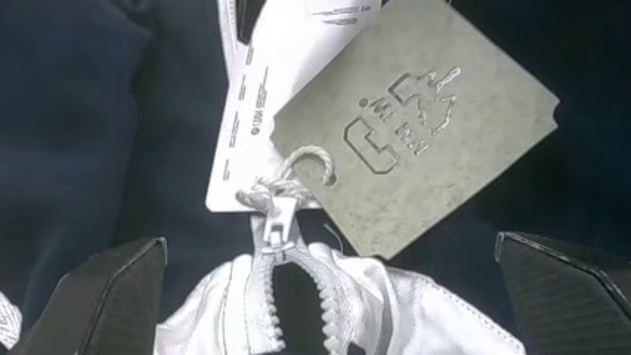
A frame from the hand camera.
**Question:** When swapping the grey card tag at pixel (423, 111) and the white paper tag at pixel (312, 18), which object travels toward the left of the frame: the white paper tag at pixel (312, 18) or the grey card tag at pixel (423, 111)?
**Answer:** the grey card tag

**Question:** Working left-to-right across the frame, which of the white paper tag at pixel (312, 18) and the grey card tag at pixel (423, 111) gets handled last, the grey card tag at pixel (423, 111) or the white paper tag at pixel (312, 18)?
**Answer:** the grey card tag

